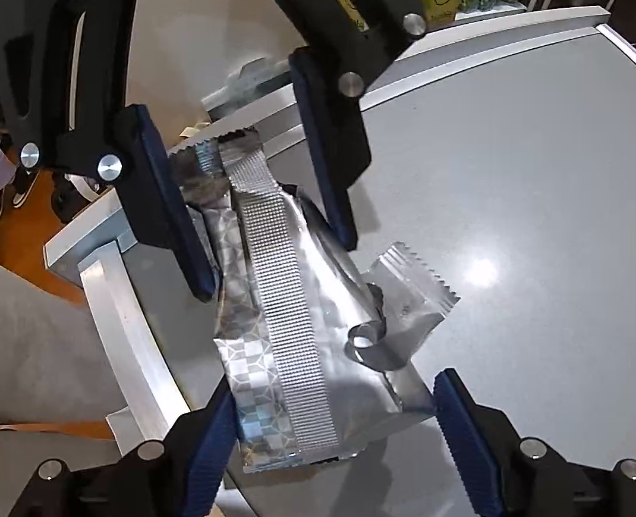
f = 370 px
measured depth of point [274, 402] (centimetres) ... 9.6
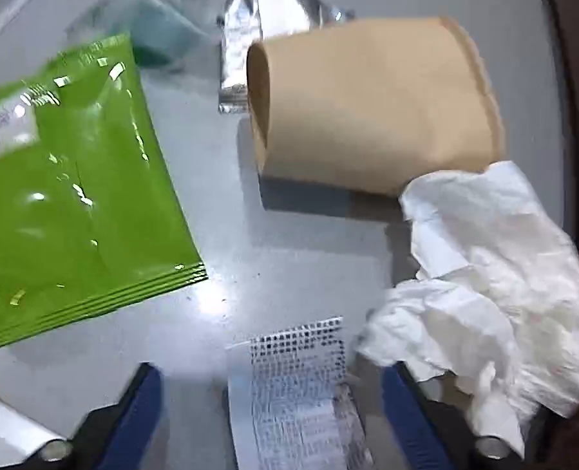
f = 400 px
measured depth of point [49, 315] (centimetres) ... 13.2
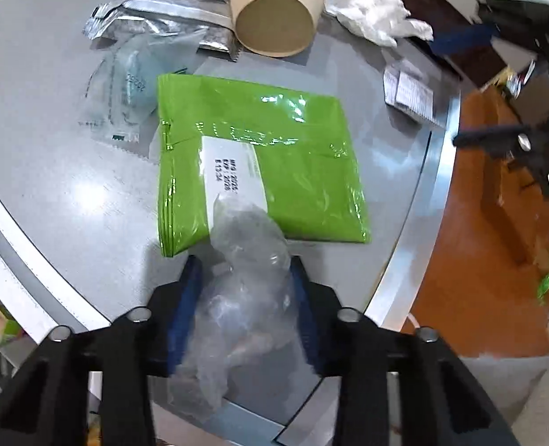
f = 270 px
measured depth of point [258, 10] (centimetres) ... 12.8
